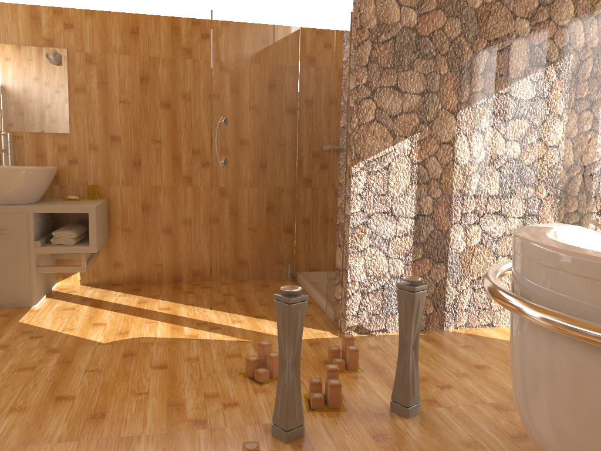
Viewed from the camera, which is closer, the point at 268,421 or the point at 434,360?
the point at 268,421

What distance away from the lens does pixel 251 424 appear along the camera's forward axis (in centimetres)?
171

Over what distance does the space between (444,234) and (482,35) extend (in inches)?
38.5

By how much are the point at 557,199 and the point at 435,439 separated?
163 cm

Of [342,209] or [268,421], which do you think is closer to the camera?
[268,421]

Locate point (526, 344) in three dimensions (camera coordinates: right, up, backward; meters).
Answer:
(0.55, -0.29, -1.26)

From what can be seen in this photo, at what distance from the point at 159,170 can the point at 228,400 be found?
1.99 m

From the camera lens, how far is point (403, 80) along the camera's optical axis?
2451mm

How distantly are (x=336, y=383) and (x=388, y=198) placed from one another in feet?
3.32

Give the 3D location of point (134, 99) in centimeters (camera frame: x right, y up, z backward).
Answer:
(-108, 81, -336)

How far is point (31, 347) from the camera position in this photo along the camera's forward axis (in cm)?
233

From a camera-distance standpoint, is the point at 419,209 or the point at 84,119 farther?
the point at 84,119

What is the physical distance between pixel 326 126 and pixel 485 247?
150 cm

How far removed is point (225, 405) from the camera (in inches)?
72.3

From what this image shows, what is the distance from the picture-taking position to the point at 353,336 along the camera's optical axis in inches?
87.2

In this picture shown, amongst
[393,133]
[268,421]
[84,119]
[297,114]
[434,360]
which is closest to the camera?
[268,421]

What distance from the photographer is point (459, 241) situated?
8.63 ft

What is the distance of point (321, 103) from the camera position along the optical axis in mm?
3642

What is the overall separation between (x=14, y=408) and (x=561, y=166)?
2680 millimetres

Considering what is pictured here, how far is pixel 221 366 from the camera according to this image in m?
2.18

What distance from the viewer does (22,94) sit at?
126 inches

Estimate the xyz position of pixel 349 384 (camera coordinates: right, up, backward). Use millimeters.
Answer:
(191, -621, -2028)

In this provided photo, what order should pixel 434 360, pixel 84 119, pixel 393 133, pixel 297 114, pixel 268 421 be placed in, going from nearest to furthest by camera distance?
pixel 268 421, pixel 434 360, pixel 393 133, pixel 84 119, pixel 297 114
